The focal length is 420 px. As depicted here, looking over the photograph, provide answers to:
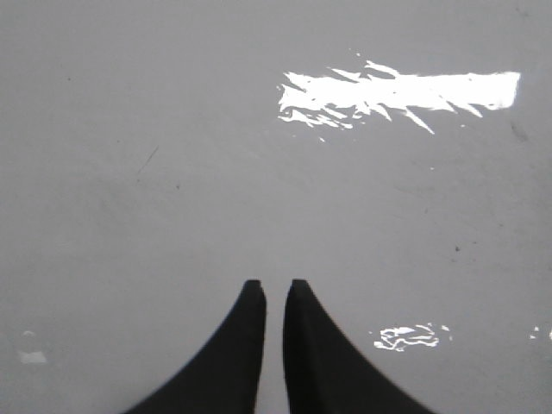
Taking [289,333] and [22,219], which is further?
[22,219]

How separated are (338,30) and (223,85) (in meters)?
0.069

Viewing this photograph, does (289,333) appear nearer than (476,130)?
Yes

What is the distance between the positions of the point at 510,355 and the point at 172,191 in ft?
0.584

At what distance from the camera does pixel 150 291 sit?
0.201 m

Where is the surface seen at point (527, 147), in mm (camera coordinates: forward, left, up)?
(222, -130, 22)

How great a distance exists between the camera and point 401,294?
0.671 ft

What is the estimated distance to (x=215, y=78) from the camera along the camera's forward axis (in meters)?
0.222

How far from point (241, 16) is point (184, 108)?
0.059m

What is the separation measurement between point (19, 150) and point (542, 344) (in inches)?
10.53

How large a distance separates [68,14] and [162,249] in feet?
0.437

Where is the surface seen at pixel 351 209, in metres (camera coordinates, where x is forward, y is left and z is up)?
(0.212, -0.037, -0.010)

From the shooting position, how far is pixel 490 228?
0.212 metres

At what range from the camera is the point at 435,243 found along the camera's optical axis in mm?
210

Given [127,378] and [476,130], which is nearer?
[127,378]

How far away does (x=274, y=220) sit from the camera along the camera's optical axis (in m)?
0.209

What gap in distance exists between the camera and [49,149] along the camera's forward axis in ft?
0.692

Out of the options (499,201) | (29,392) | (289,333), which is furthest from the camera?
(499,201)

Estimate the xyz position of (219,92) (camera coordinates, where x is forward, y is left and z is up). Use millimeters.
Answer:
(220, 29, 50)

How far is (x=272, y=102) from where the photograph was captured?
0.221 metres

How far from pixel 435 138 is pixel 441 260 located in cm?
6.2

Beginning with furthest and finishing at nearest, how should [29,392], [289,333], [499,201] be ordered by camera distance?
[499,201] > [29,392] > [289,333]

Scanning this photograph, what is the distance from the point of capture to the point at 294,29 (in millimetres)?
229
